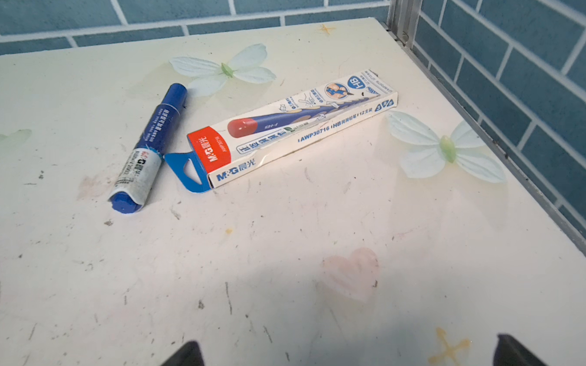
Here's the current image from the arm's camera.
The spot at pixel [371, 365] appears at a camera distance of 14 cm.
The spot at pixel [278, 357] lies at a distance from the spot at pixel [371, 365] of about 5 cm.
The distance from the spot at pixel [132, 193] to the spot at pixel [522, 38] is 36 cm.
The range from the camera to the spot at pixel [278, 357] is 15 cm.
